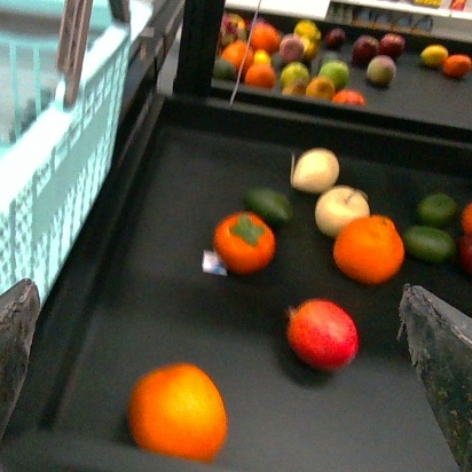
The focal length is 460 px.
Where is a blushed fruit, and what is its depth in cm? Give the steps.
Position in the image: (322, 335)
Endpoints: (305, 300), (339, 368)
Size in the image = √((339 − 305)² + (368 − 300)²) = 76 px
Actual size ≈ 8.5 cm
Distance from the camera = focal length × actual size / size in the image = 460 × 8.5 / 76 = 51.4 cm
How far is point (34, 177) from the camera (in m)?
0.239
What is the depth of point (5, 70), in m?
0.477
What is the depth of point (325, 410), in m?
0.493
